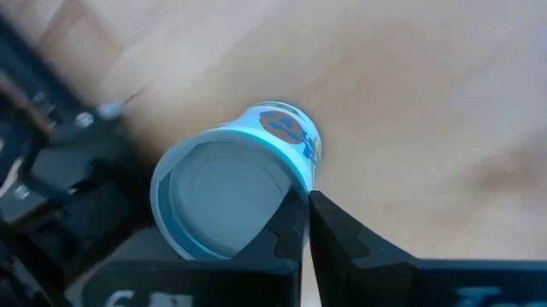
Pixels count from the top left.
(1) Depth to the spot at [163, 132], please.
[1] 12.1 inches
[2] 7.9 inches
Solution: 2
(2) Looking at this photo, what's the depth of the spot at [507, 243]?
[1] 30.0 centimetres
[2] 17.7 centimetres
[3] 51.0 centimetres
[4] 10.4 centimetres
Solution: 2
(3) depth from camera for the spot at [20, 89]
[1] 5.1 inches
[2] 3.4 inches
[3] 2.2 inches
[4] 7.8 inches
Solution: 4
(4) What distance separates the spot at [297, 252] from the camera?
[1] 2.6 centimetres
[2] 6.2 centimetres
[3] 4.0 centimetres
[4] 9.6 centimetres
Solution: 2
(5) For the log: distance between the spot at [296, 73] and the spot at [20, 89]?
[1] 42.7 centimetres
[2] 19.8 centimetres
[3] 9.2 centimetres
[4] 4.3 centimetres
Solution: 2
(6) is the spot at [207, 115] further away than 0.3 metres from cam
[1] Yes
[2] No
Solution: 2
